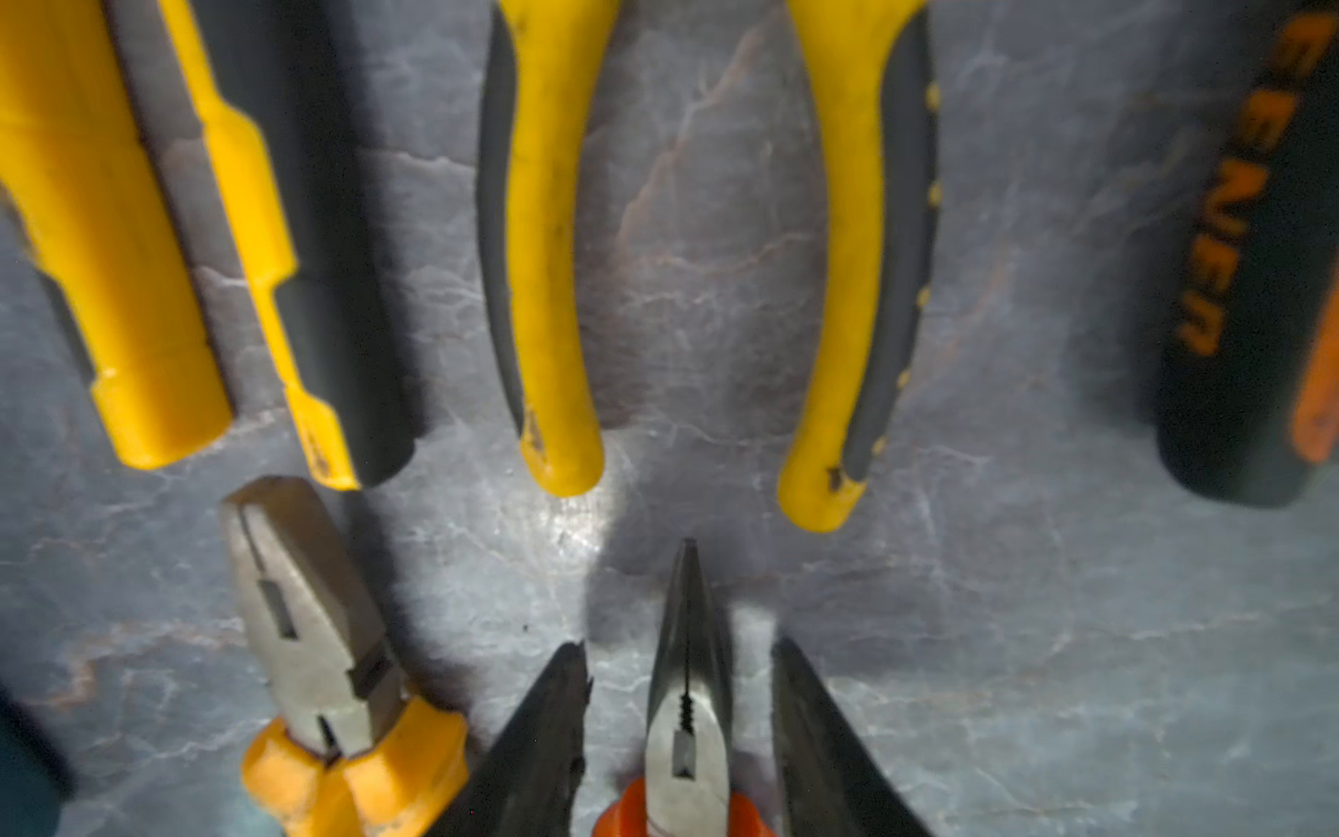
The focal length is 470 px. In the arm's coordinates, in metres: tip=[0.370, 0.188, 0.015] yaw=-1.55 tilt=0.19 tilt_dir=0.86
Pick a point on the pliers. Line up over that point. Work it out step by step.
Pliers: at (876, 129)
Going straight down, the gripper lands at: (675, 674)
Error right in the picture ≈ 0.023 m
Error up in the picture ≈ 0.089 m
Picture right, in the arm's axes = (cos(yaw), sin(yaw)) = (cos(-1.55), sin(-1.55)) = (0.021, -1.000)
Picture up, in the arm's axes = (-sin(yaw), cos(yaw)) = (1.000, 0.021)
Move = error right · picture right + error up · picture up = 0.023 · (0.021, -1.000) + 0.089 · (1.000, 0.021) = (0.089, -0.021) m
Target = tip + move = (0.370, 0.188) + (0.089, -0.021) = (0.459, 0.167) m
Length of the move = √(0.089² + (-0.021)²) = 0.091 m
Lined up to begin with (within 0.02 m)? 0.091 ≥ 0.02, so no
